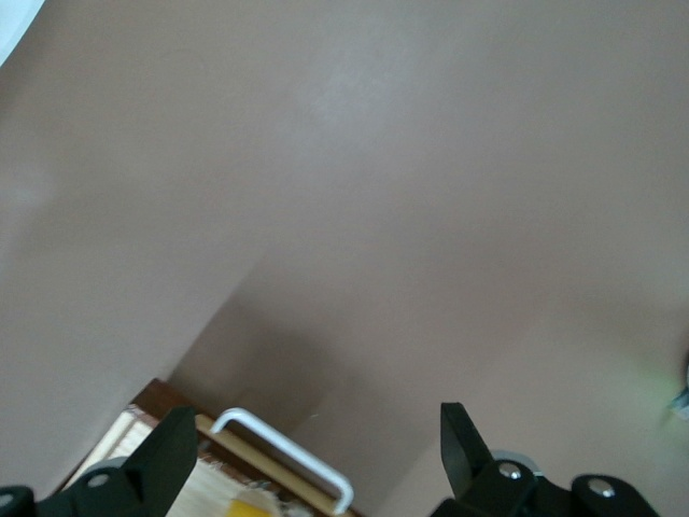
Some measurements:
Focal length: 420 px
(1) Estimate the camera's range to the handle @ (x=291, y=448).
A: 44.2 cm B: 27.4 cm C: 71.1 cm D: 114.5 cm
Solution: A: 44.2 cm
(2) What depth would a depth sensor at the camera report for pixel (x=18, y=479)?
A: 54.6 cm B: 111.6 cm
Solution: A: 54.6 cm
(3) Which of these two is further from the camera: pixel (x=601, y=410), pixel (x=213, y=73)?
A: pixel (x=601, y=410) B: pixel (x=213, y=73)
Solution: A: pixel (x=601, y=410)
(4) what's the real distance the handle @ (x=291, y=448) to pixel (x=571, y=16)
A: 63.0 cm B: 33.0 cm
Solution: A: 63.0 cm
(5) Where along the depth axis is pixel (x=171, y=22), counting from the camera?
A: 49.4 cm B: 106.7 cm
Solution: A: 49.4 cm
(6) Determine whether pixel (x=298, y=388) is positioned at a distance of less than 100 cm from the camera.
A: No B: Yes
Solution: B: Yes
